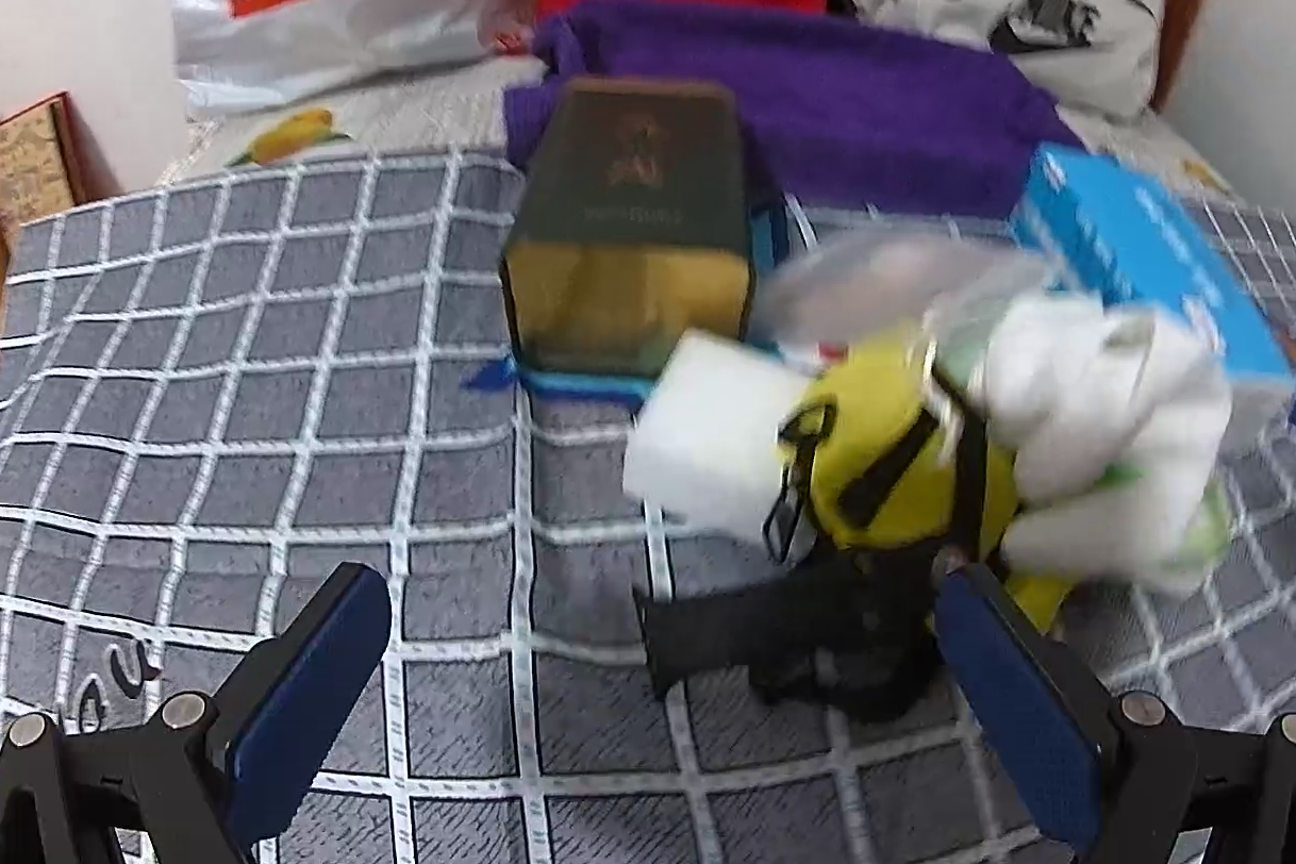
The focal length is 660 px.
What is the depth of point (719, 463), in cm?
17.9
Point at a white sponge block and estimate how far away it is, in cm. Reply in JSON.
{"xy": [702, 458], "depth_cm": 17.9}
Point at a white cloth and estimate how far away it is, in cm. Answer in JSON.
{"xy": [1086, 389], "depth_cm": 14.2}
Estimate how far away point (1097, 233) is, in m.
0.239
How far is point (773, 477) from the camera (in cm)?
17.5
